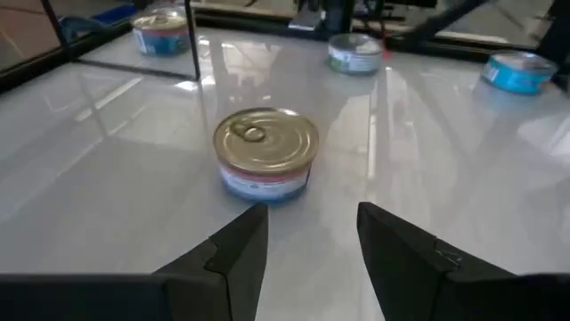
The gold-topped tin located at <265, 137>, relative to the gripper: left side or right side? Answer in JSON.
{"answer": "left"}
